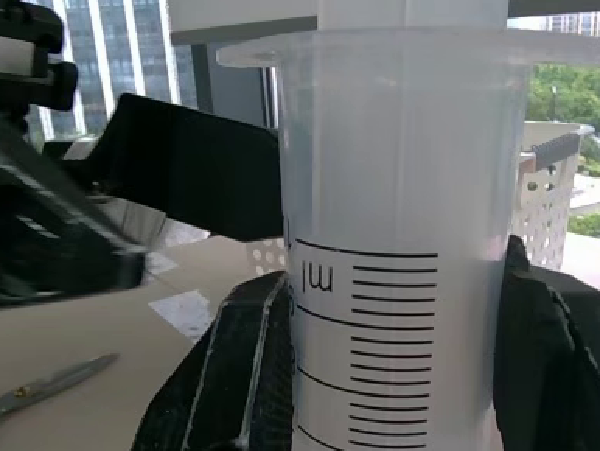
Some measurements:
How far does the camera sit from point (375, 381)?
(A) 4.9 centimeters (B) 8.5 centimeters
B
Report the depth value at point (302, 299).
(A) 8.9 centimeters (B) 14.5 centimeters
A
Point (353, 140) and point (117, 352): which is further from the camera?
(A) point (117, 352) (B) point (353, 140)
A
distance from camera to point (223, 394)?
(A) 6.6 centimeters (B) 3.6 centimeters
A
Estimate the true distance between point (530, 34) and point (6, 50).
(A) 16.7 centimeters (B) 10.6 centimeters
B
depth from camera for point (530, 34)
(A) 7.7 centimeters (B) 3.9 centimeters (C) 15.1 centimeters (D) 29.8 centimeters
A
